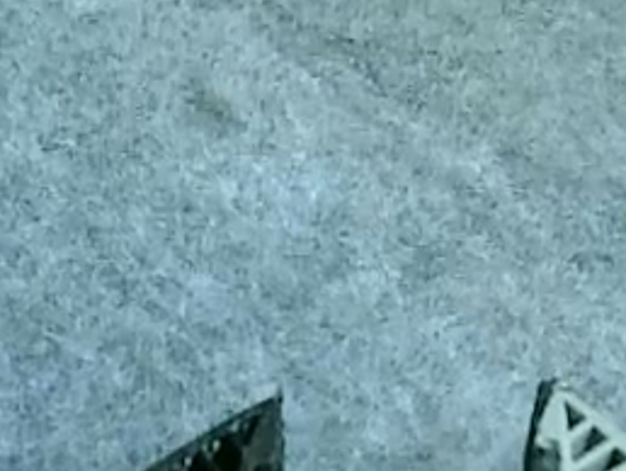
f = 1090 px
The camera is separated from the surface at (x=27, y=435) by 17.0 cm.
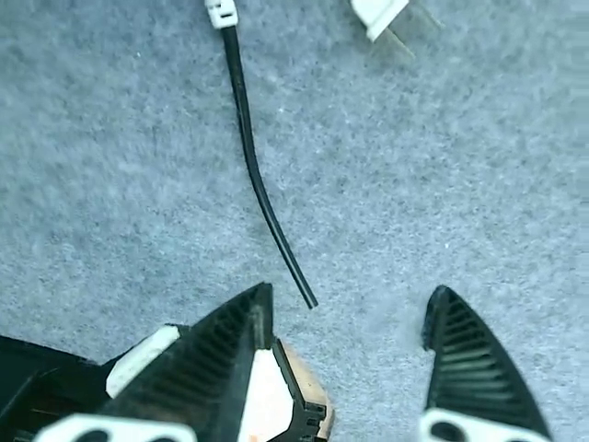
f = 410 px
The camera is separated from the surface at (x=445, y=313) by 11.0 cm.
